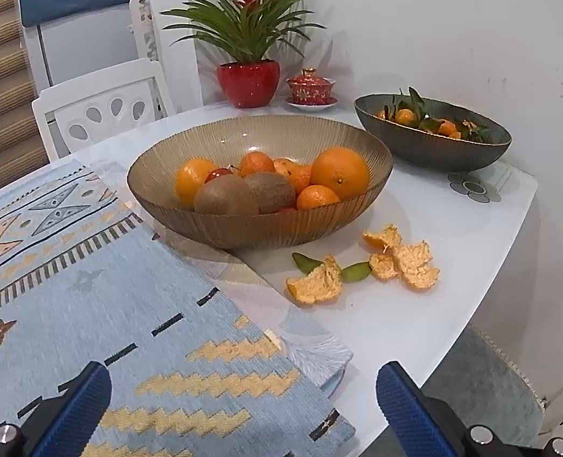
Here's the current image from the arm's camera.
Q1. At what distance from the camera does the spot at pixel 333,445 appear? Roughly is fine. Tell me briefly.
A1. I'd estimate 6 inches.

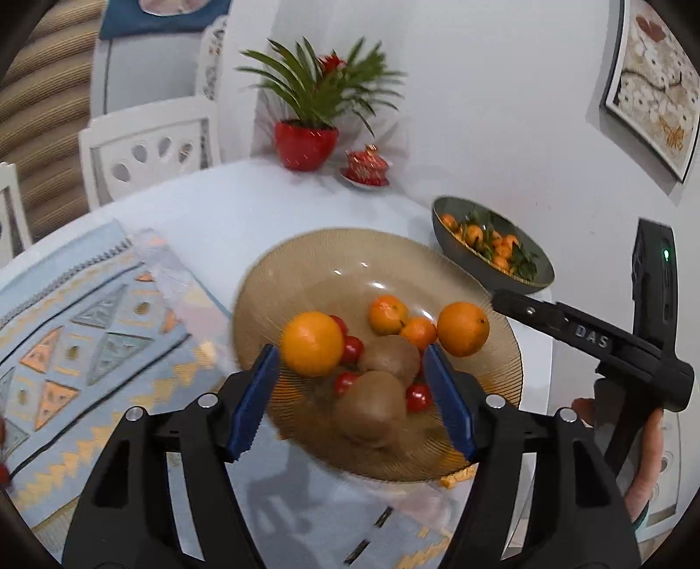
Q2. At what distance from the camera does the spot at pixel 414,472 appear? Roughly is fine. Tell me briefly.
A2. I'd estimate 6 inches.

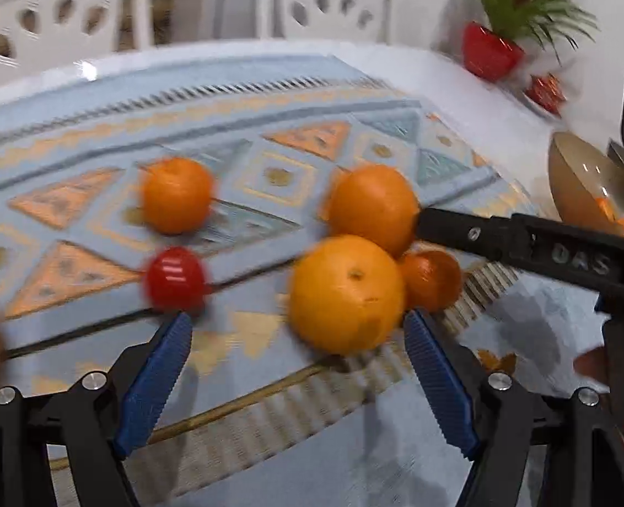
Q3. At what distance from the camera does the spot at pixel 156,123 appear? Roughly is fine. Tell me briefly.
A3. I'd estimate 9 inches.

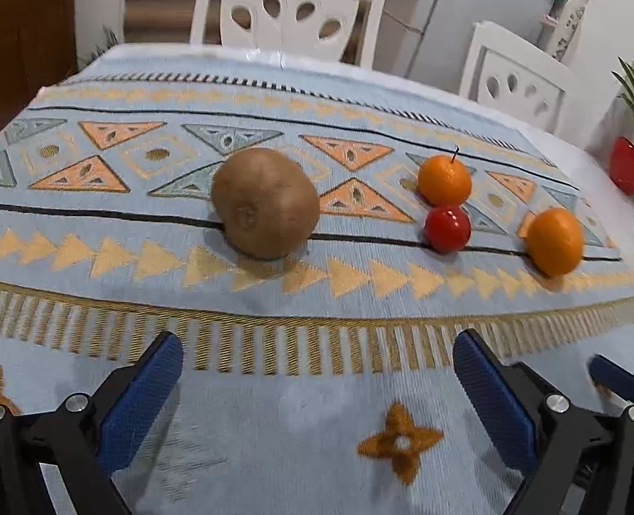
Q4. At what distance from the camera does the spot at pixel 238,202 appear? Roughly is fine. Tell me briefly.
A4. I'd estimate 6 inches.

